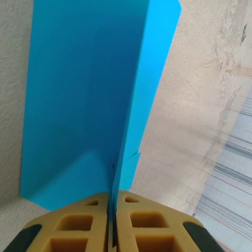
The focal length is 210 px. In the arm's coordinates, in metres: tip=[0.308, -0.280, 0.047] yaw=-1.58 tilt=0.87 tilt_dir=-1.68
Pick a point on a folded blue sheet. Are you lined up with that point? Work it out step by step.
Folded blue sheet: at (84, 105)
Spot straight below the gripper: (67, 169)
Offset right in the image ≈ -0.002 m
Offset up in the image ≈ 0.045 m
Image right, in the arm's axes = (cos(yaw), sin(yaw)) = (cos(-1.58), sin(-1.58)) = (-0.009, -1.000)
Image up, in the arm's axes = (-sin(yaw), cos(yaw)) = (1.000, -0.009)
Move = offset right × image right + offset up × image up = -0.002 × (-0.009, -1.000) + 0.045 × (1.000, -0.009) = (0.045, 0.002) m
Goal = tip + move = (0.308, -0.280) + (0.045, 0.002) = (0.353, -0.278) m
Distance to move = √(0.045² + 0.002²) = 0.045 m
Lined up (within 0.02 m)? 0.045 ≥ 0.02, so no
